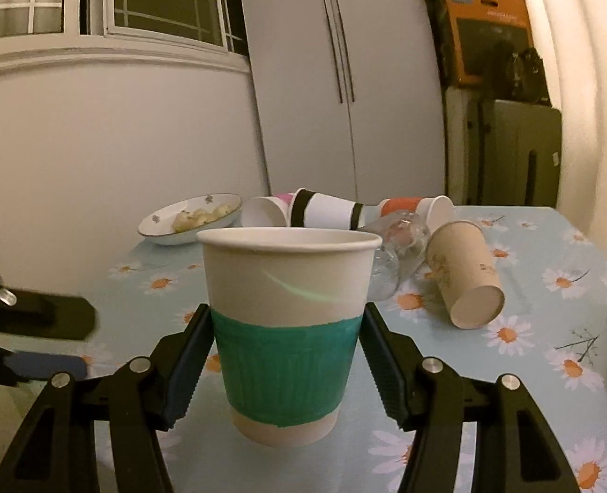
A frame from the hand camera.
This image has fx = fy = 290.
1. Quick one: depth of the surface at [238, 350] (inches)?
approx. 3.7 inches
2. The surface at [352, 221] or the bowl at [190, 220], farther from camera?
the bowl at [190, 220]
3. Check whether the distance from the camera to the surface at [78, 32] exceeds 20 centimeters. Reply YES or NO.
YES
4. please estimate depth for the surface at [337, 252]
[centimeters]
approx. 8.4 centimeters
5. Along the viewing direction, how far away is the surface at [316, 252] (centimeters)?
approx. 8.1 centimeters
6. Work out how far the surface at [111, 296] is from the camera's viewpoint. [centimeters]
approx. 32.5 centimeters
